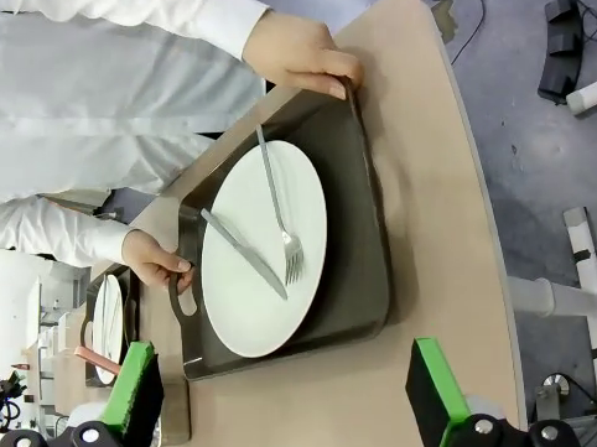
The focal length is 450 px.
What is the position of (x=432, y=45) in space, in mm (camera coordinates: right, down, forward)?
(126, -168, 388)

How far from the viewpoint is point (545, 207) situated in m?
1.03

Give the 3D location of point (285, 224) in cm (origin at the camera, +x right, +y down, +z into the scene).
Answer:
(-1.5, 0.1, 51.0)

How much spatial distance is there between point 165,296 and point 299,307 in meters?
0.39

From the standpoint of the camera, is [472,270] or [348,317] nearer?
[472,270]

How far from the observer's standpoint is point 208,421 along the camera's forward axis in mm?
590

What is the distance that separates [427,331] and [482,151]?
99.1 cm

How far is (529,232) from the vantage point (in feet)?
3.46

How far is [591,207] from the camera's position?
928 millimetres

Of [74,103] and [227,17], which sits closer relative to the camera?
[227,17]

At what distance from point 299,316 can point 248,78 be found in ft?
1.50

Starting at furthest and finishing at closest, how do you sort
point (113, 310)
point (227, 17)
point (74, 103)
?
point (113, 310), point (74, 103), point (227, 17)

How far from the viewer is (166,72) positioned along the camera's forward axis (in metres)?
0.65

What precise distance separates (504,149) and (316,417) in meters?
0.99

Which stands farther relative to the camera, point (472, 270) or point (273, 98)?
point (273, 98)

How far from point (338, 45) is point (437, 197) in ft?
0.77

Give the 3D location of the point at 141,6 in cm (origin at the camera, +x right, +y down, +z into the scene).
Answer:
(-17.8, -24.9, 45.2)

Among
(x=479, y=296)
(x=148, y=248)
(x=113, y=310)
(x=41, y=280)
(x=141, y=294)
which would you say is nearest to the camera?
(x=479, y=296)

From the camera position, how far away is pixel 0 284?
157.74 inches

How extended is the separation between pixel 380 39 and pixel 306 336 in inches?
12.77

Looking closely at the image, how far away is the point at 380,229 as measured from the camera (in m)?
0.40

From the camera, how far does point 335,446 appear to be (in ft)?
1.33

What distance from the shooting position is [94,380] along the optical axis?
102.5 centimetres
